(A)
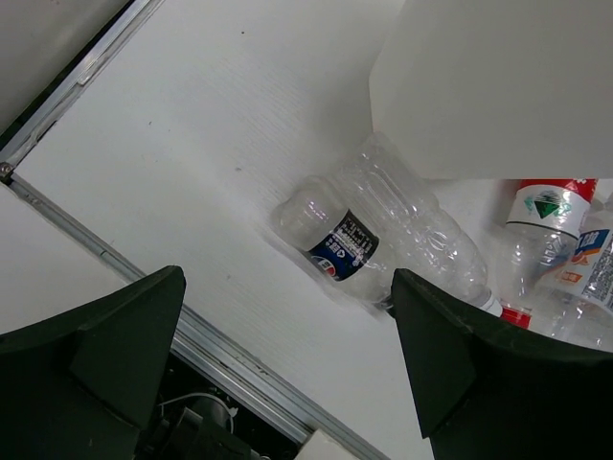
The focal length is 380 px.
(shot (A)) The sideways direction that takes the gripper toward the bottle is right.
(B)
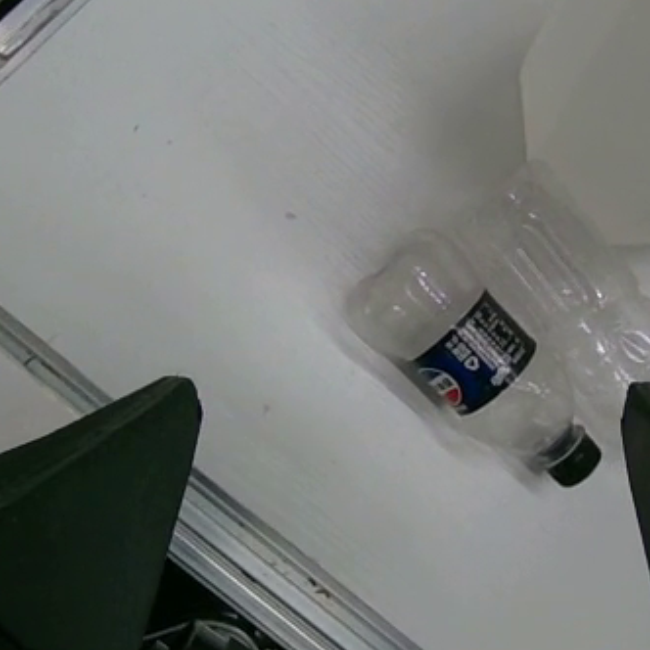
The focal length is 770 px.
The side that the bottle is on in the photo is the right.
